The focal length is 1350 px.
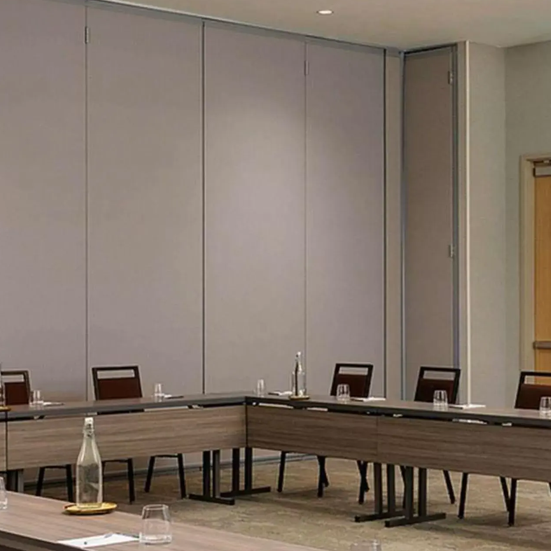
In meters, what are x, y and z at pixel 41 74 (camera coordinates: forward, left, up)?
(9.63, 1.64, 1.41)

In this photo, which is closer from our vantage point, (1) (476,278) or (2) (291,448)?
(2) (291,448)

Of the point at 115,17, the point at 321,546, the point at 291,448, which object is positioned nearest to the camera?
the point at 321,546

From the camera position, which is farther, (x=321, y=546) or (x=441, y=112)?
(x=441, y=112)

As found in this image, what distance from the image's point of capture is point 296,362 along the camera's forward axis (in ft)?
29.9

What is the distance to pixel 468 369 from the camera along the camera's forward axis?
36.9 feet

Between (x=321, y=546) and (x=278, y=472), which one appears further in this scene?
(x=278, y=472)

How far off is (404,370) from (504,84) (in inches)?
103

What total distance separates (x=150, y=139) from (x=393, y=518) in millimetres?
3666

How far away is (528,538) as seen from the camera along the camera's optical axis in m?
7.42

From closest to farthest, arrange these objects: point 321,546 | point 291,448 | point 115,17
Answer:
point 321,546 < point 291,448 < point 115,17

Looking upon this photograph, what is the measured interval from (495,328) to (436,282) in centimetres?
64

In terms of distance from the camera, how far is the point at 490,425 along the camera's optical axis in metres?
7.19

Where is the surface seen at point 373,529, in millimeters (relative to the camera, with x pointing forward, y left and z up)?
(7744, -564, -1464)

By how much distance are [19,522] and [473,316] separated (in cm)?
774

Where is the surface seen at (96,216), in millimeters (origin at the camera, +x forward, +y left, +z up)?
(9895, 1293, 422)

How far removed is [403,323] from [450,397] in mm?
3120

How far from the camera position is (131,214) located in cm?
1008

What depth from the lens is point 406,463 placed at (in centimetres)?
770

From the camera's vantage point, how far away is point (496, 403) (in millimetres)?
11504

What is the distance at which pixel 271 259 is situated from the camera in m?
10.9

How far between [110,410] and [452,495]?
2276 mm

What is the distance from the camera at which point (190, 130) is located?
10424mm
